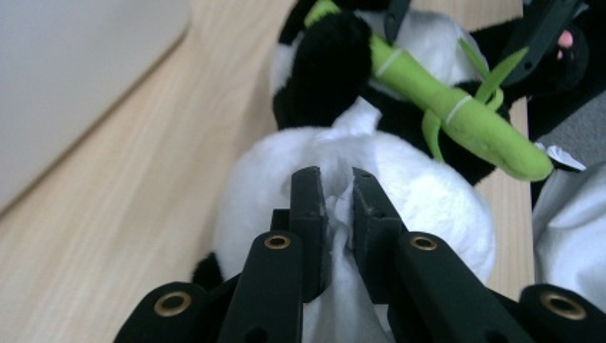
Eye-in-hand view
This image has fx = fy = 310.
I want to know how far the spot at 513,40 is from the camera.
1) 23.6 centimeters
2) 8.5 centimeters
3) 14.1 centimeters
3

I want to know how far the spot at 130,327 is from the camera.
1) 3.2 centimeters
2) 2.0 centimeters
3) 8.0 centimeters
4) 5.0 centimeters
4

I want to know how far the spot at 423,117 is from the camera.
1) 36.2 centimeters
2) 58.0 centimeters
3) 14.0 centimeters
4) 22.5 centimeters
3

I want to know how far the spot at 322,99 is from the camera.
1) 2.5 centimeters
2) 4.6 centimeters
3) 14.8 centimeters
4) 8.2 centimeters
3

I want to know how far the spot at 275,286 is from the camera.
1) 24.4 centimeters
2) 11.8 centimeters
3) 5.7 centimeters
3

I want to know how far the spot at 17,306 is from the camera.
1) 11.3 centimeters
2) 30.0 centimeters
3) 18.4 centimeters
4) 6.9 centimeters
3

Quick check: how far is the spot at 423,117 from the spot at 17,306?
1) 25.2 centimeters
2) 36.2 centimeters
1

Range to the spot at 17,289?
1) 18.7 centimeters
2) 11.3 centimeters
1

